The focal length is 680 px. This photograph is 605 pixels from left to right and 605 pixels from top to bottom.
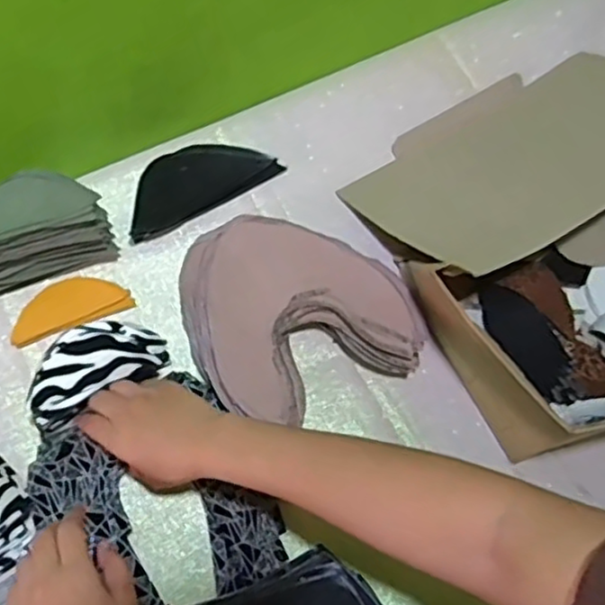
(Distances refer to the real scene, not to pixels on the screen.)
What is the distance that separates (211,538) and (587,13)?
2.207ft

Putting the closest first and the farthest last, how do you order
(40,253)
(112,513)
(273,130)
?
(112,513) < (40,253) < (273,130)

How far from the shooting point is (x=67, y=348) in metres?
0.525

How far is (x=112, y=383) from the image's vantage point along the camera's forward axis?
53.6cm

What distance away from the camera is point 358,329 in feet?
1.947

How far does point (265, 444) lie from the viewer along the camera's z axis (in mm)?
456

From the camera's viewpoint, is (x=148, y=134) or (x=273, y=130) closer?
(x=148, y=134)

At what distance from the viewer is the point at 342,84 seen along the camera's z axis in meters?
0.721

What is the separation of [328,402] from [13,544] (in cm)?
28.6

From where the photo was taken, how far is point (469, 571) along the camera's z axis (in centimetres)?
38.4

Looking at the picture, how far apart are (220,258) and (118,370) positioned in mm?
133

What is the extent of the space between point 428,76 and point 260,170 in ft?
0.702

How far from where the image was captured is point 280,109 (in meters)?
0.705

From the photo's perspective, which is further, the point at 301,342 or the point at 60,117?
the point at 301,342

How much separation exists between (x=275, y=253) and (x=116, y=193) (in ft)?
0.562

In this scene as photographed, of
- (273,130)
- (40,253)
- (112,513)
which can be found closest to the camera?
(112,513)

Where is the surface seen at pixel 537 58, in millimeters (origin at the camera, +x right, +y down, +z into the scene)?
(237, -251, 761)

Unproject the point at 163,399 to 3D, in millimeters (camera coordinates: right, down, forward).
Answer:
(-105, 73, 501)

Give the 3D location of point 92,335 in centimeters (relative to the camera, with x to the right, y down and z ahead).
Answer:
(-17.0, 2.7, 53.2)

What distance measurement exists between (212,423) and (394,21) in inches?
17.03

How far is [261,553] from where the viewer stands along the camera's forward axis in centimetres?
52.0

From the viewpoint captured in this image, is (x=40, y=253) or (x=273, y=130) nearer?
(x=40, y=253)

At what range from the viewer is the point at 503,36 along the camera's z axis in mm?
770
